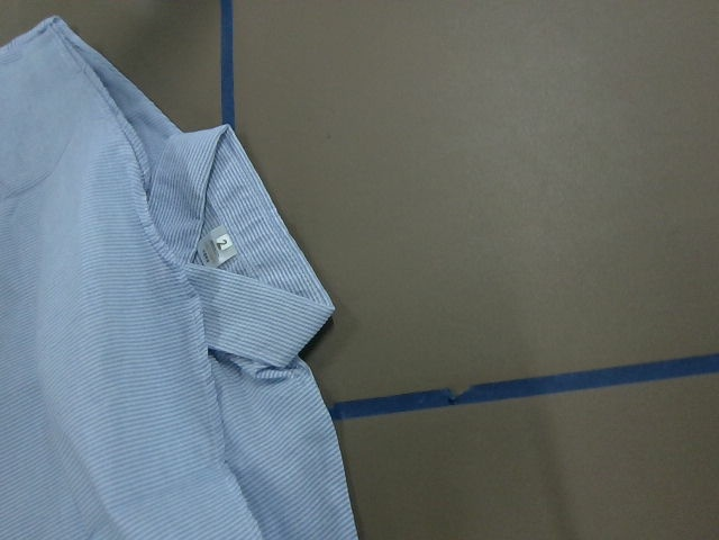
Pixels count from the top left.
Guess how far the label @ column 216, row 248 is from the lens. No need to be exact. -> 35 centimetres
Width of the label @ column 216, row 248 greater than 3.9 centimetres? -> nope
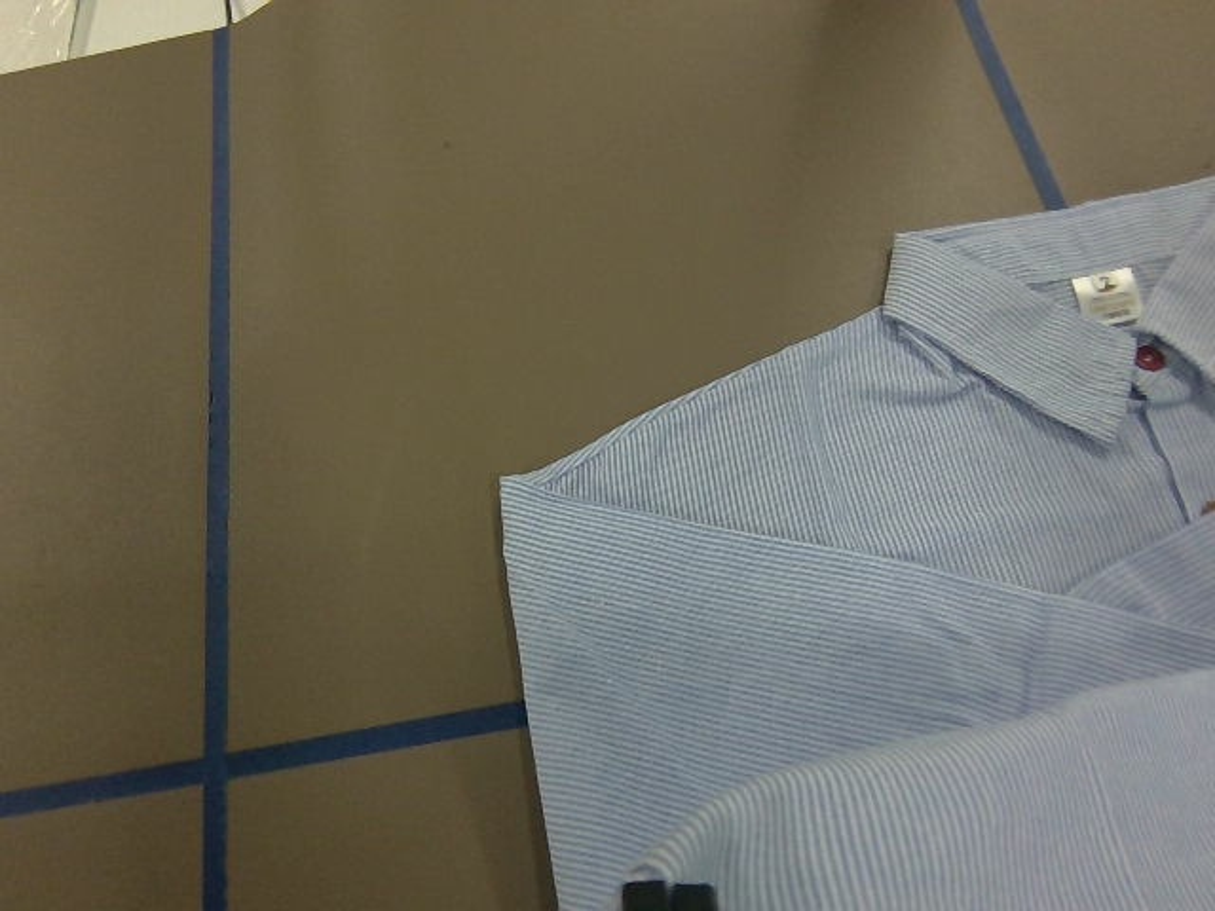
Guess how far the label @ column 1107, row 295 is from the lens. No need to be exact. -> 38 centimetres
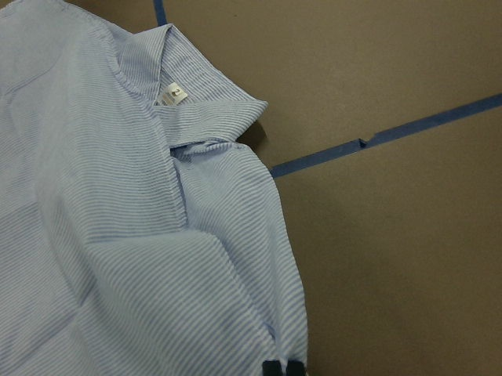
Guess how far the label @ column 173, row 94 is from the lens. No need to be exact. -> 31 centimetres
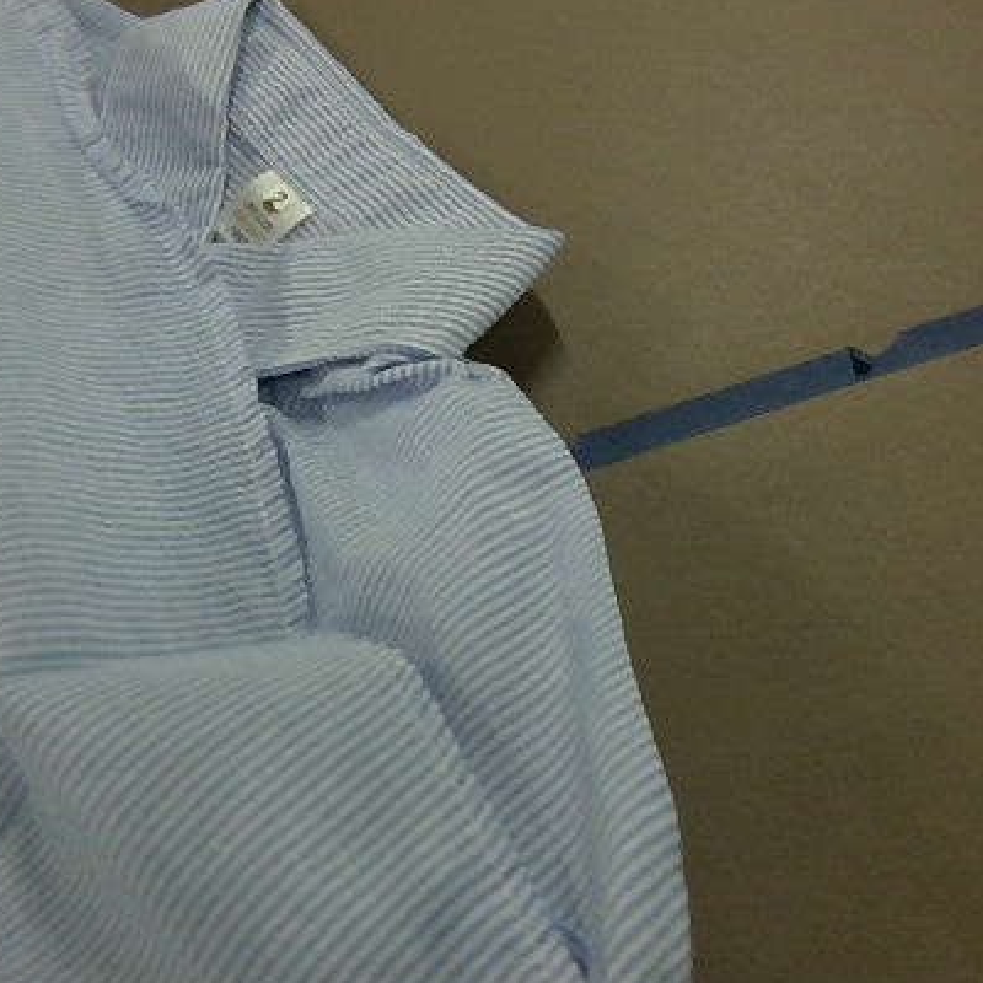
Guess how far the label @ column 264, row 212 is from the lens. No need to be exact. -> 31 centimetres
